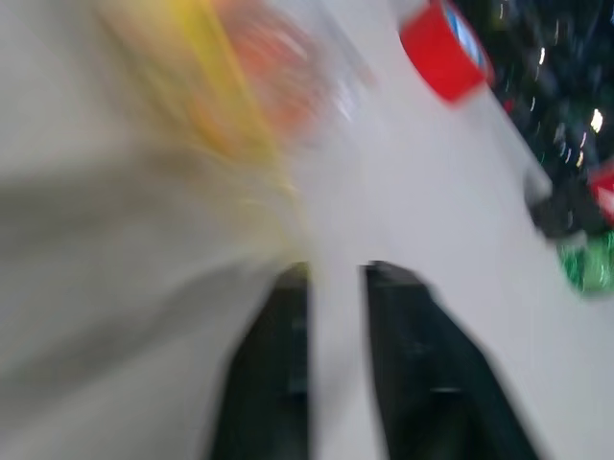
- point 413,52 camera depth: 39.8 cm.
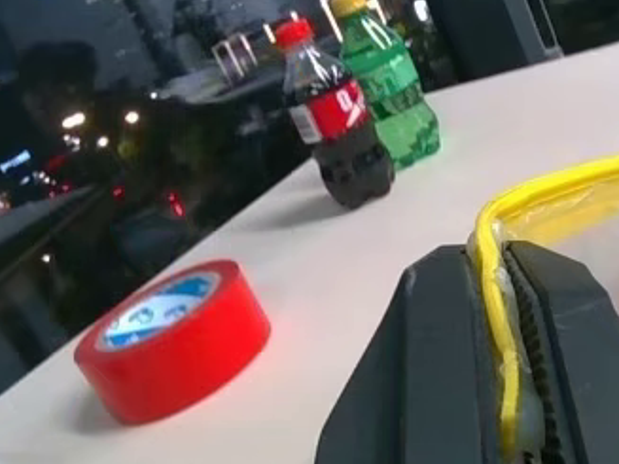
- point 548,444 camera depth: 6.5 cm.
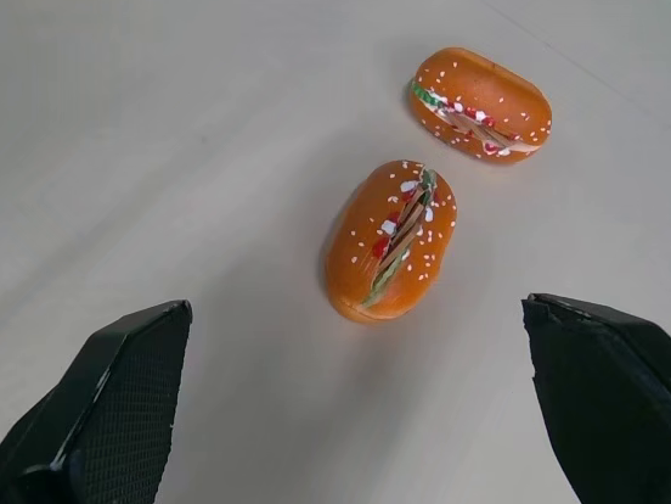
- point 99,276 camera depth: 18.1 cm.
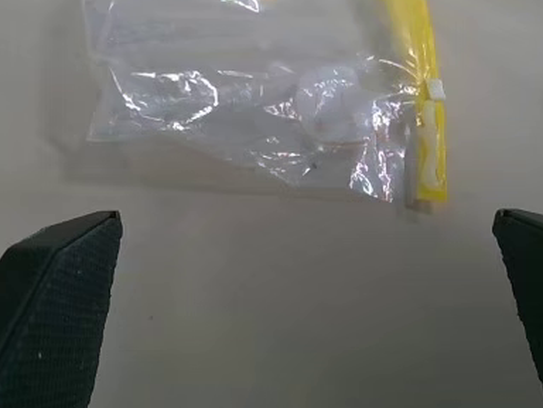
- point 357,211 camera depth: 19.7 cm.
